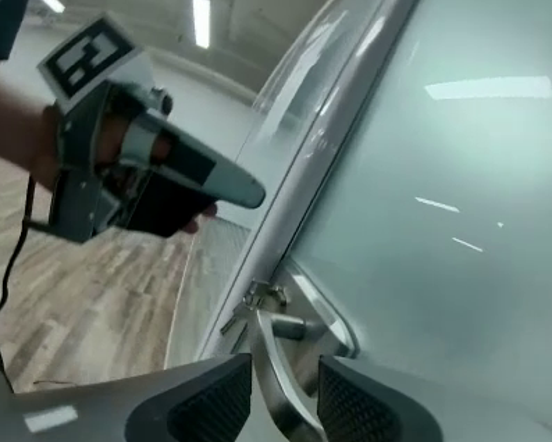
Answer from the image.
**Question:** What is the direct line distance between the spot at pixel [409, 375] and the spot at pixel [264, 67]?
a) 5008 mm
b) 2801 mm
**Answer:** a

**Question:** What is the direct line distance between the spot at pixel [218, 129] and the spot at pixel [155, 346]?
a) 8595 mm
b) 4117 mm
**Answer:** b

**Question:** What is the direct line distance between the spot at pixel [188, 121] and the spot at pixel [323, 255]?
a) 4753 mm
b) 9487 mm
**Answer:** a

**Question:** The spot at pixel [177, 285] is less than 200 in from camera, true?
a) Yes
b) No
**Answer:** a

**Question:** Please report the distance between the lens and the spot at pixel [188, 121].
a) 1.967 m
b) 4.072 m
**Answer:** b

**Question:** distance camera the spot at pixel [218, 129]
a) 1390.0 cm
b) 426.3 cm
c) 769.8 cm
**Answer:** b

